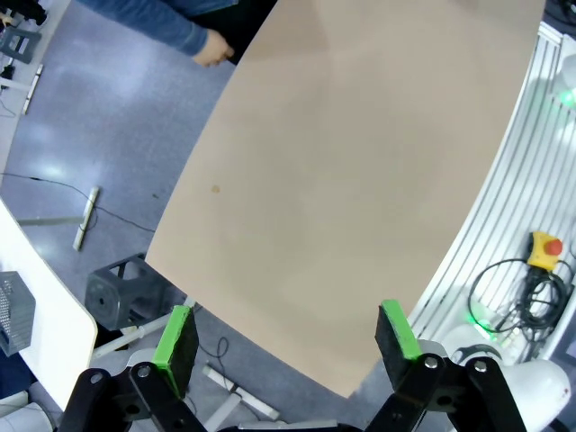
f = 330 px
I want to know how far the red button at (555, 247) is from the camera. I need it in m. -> approx. 0.55 m
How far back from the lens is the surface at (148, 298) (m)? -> approx. 1.80 m
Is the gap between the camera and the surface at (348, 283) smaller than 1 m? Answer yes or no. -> yes
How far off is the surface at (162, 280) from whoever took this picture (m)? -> approx. 1.70 m
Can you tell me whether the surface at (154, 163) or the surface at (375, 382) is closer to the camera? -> the surface at (375, 382)
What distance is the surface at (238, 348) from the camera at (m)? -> approx. 1.68 m
